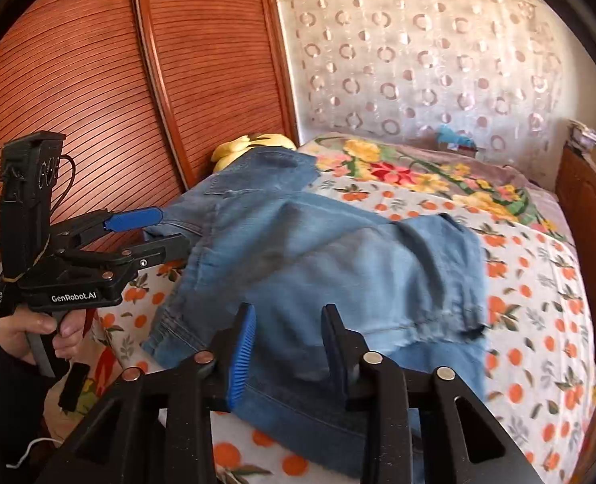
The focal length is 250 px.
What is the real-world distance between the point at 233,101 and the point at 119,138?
0.504m

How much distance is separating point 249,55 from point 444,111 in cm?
139.2

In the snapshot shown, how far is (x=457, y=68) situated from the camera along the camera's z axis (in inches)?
45.48

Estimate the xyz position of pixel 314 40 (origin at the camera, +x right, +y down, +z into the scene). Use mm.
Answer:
(154, -1617, 1531)

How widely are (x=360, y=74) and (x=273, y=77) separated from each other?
3.046ft

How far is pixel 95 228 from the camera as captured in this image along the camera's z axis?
13.0 centimetres

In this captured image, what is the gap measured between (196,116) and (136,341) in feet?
2.692

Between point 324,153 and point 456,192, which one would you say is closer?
point 456,192

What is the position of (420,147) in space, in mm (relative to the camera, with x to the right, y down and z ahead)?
(944, -729, 1681)

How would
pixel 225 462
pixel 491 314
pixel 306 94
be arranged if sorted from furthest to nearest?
pixel 306 94 > pixel 491 314 > pixel 225 462

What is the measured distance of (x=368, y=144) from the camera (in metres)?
1.184

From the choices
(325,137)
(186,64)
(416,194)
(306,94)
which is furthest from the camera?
(306,94)

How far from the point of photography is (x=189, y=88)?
2.309 feet

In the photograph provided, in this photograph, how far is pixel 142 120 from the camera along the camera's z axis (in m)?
0.613

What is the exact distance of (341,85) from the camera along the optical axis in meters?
1.712

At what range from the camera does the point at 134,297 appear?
0.825 feet

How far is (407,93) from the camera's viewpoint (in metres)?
1.488

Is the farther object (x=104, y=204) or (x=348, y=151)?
(x=348, y=151)

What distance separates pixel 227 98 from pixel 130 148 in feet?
1.483

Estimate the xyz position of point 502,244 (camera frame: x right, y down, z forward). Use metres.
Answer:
(0.261, 0.000, 0.241)

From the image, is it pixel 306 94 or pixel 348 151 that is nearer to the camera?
pixel 348 151

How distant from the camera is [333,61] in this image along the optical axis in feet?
5.244

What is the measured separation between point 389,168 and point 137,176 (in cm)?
96.3
